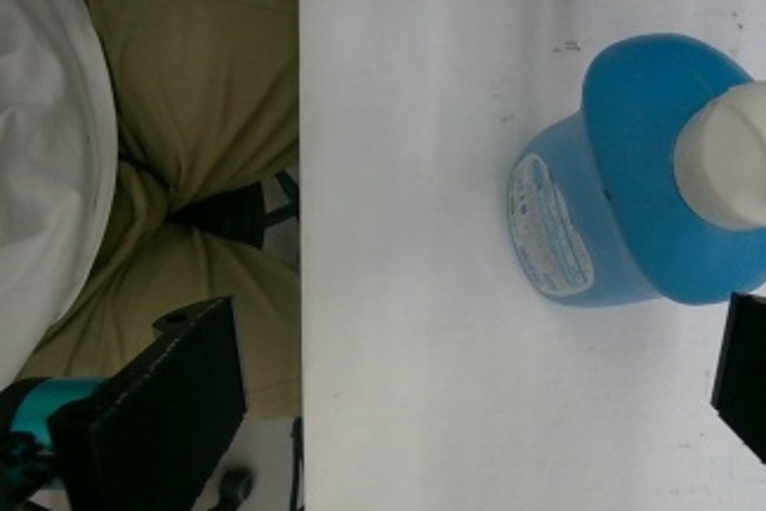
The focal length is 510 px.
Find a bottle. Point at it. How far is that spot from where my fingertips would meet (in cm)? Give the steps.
Where the fingertips would meet: at (463, 321), depth ≈ 11.2 cm
Bottle: at (665, 187), depth ≈ 13.7 cm
Ahead = object depth − fingertip depth = 13.7 − 11.2 = 2.5 cm
Right of the fingertips ≈ 5.6 cm
Down from the fingertips ≈ -3.4 cm
Distance = √(ahead² + right² + down²) = √(2.5² + 5.6² + (-3.4)²) = 7.0 cm
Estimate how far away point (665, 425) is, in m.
0.292
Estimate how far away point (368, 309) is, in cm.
29.4
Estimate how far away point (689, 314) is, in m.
0.295
